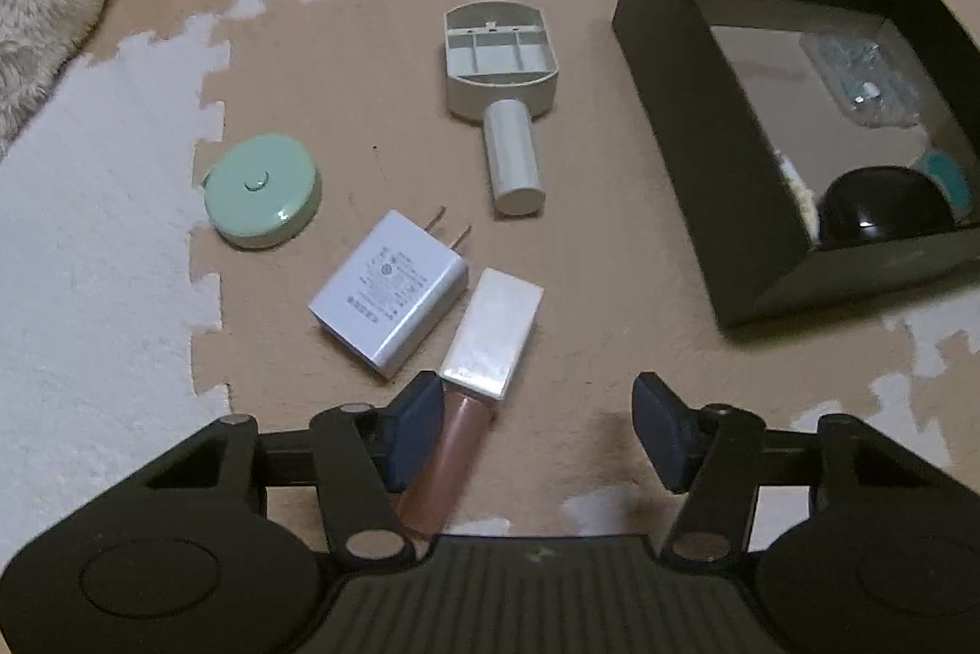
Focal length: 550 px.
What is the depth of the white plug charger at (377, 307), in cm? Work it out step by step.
True size ≈ 4.6 cm
Edge pixels: (346, 346), (435, 238)
Size in the image = √((435 - 346)² + (346 - 238)²) = 140 px
Distance = focal length · true size / size in the image = 550 · 4.6 / 140 = 18.1 cm
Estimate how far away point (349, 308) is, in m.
0.170
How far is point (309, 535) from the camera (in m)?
0.157
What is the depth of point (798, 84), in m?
0.269
